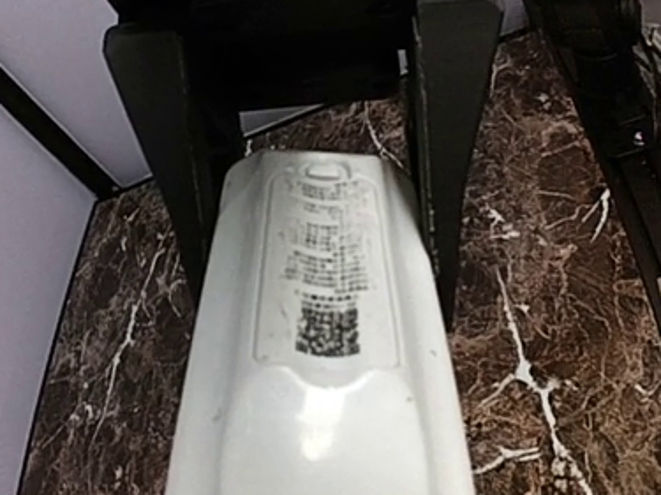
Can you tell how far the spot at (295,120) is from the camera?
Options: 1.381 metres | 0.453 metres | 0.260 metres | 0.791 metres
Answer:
0.791 metres
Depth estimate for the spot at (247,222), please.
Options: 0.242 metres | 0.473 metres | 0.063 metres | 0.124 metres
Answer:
0.124 metres
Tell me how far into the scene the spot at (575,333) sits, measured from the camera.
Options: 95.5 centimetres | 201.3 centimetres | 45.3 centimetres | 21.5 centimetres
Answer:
45.3 centimetres
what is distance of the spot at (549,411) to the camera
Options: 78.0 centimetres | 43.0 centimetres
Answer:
43.0 centimetres
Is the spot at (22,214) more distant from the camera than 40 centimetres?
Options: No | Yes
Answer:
Yes
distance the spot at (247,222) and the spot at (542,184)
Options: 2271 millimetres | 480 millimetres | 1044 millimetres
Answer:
480 millimetres
